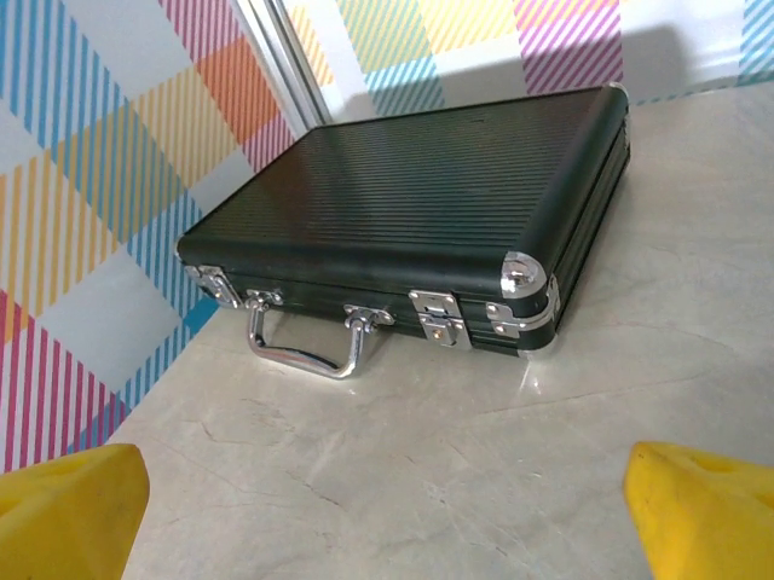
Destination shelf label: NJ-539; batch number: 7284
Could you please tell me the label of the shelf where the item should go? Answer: NJ-539
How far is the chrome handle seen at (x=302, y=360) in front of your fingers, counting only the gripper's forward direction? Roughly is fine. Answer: ~184 mm
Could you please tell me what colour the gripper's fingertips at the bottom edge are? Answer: Bright yellow
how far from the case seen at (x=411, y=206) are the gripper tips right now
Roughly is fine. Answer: ~209 mm
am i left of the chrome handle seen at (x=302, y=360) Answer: No
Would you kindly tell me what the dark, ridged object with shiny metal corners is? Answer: It is a hard-sided briefcase.
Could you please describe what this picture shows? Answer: A black briefcase with silver fittings lies on a pale marbled surface in front of a colourful striped and checked backdrop, with two yellow gripper fingertips in the lower corners.
